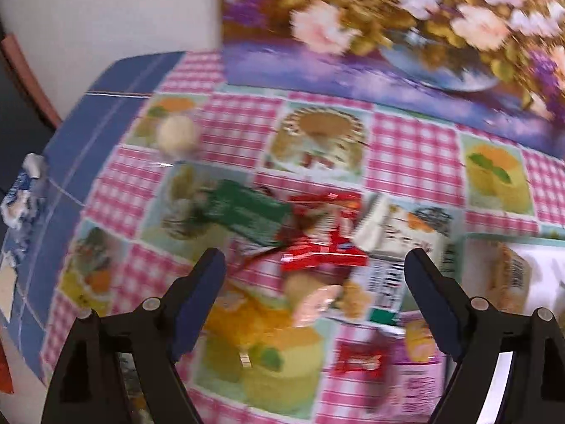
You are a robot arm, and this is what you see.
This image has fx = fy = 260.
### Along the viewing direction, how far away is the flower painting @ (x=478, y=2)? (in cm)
around 20.7 cm

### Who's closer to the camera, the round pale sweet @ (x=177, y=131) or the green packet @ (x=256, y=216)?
the green packet

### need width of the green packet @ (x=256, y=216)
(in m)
around 0.041 m

